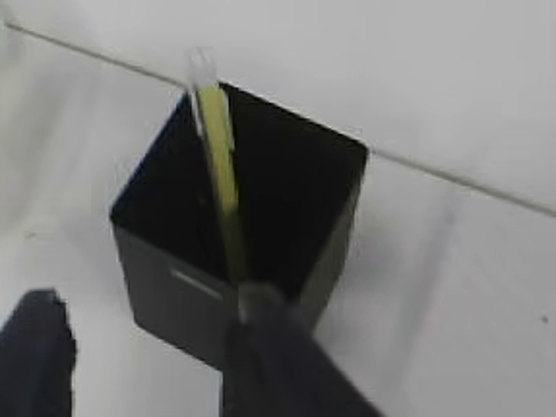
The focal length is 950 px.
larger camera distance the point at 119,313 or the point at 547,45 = point at 547,45
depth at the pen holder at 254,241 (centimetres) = 43.6
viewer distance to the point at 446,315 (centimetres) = 44.2
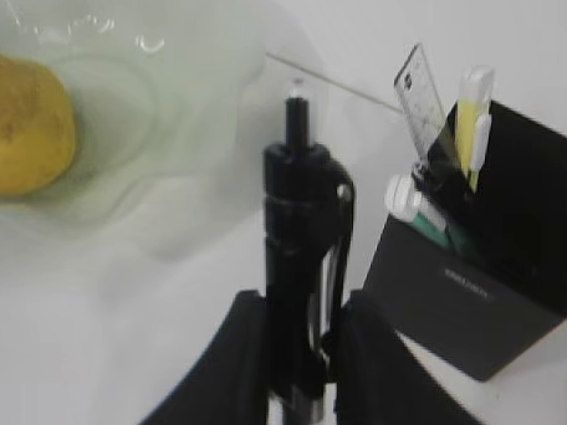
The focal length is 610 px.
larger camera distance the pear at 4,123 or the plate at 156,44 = plate
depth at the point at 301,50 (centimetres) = 40.3
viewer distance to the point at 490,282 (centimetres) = 22.5
